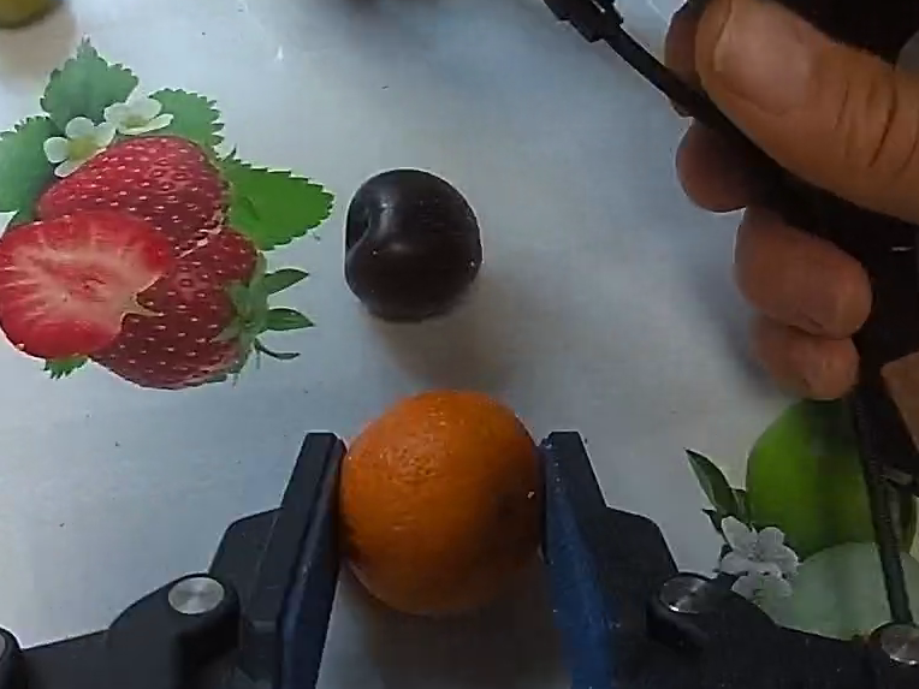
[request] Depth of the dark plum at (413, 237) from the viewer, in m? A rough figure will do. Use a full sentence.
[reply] Looking through the camera, the dark plum at (413, 237) is about 0.13 meters away.
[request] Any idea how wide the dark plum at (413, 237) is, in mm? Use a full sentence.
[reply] To grasp the dark plum at (413, 237), the gripper must open about 25 millimeters.
